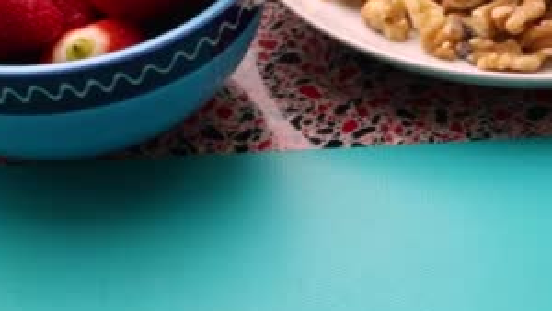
[INFO] the walnut at x=505, y=56 camera range: 0.541 metres.
